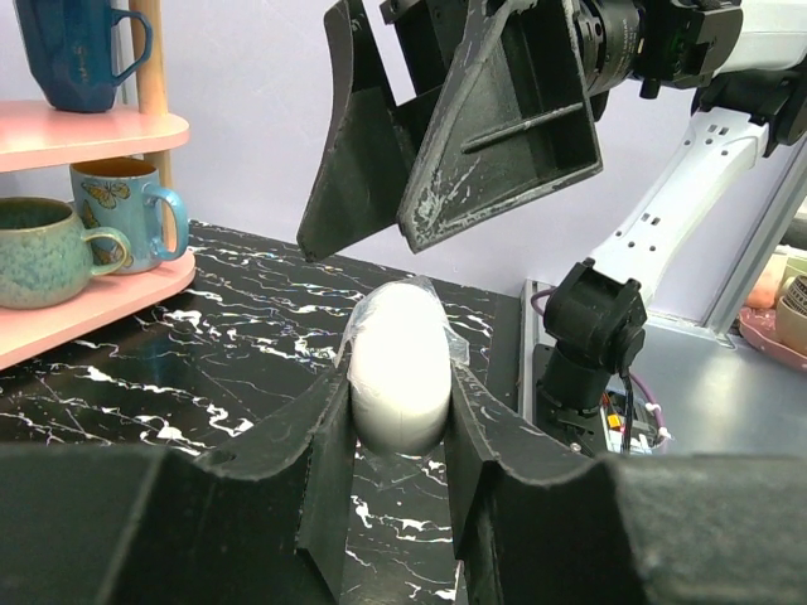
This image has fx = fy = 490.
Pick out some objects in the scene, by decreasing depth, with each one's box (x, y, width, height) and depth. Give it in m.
- pink bowl: [739, 308, 68, 64]; 0.743 m
- blue butterfly mug: [71, 158, 118, 116]; 0.515 m
- dark blue mug: [15, 0, 138, 112]; 0.473 m
- green ceramic mug: [0, 198, 130, 111]; 0.453 m
- pink shelf: [0, 252, 195, 119]; 0.443 m
- pink shelf: [0, 101, 189, 72]; 0.423 m

